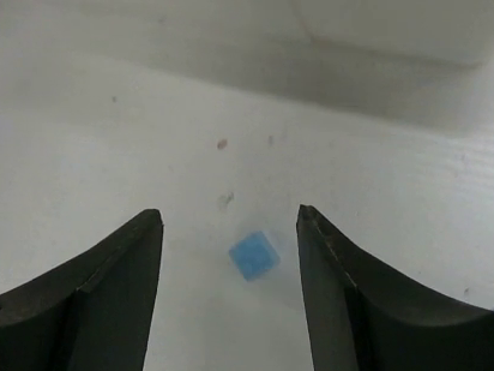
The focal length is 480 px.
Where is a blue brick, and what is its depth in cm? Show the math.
Location: (255, 256)
Edge pixels: (236, 267), (271, 245)
Apparent span = √((271 − 236)² + (267 − 245)²) = 41 px
Actual span ≈ 1.8 cm
Depth = focal length × actual span / apparent span = 480 × 1.8 / 41 = 21.1 cm
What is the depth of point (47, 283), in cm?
8.8
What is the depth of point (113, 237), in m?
0.12
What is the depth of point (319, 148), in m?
0.21
